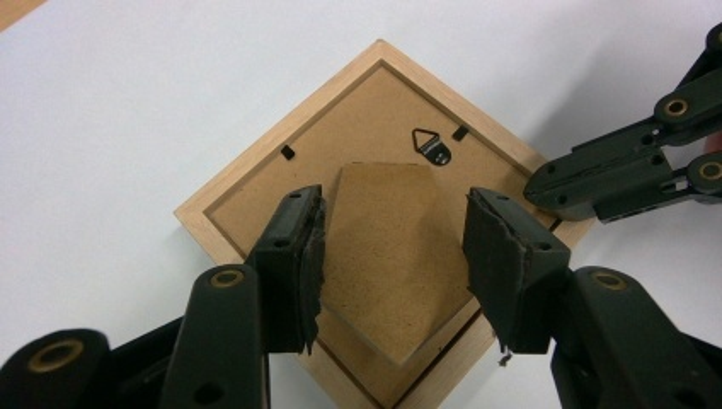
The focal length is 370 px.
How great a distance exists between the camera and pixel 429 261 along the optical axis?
0.10m

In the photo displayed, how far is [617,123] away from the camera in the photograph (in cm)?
18.2

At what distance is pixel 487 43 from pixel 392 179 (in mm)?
119

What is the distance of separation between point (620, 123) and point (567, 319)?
0.16 m

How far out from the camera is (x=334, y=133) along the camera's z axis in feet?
0.52

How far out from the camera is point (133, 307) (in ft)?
0.55

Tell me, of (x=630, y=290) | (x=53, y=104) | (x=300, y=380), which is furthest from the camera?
(x=53, y=104)

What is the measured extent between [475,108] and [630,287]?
0.11 metres

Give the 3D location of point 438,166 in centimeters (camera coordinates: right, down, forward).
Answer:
(3.1, -1.6, 15.1)

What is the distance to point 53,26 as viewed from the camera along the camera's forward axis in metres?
0.23

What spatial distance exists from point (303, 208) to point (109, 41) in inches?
8.56

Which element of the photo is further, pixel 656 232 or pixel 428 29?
pixel 428 29

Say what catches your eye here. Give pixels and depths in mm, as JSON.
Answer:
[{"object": "cardboard easel stand", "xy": [387, 247], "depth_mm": 101}, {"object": "metal hanging hook", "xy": [431, 145], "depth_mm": 153}]

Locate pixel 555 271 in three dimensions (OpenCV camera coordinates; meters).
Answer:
(0.037, 0.013, 0.071)

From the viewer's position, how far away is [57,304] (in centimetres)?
17.0

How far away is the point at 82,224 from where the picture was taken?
18.3 cm

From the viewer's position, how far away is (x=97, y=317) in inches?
6.56

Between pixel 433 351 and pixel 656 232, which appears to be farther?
pixel 656 232
